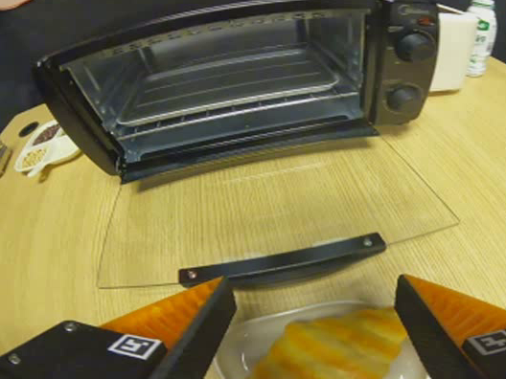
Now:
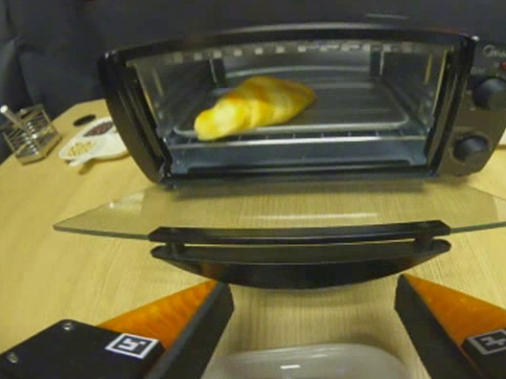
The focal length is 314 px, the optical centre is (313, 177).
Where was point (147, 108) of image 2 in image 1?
[88, 106]
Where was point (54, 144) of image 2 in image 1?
[7, 158]
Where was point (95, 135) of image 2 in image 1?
[43, 141]
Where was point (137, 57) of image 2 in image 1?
[68, 61]
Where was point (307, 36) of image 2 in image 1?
[229, 16]
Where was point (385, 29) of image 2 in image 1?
[304, 0]
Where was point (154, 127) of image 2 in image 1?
[100, 123]
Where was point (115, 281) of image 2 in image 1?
[103, 282]
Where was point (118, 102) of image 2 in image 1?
[59, 105]
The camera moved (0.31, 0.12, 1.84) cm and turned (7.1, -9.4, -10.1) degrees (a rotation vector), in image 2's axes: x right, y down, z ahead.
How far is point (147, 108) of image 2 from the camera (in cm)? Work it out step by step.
In image 1: (88, 106)
Lens distortion: too large to triangulate
Depth by eye ≈ 26.7 cm
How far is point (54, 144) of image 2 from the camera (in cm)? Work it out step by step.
In image 1: (7, 158)
Lens distortion: too large to triangulate
Depth by eye ≈ 45.4 cm
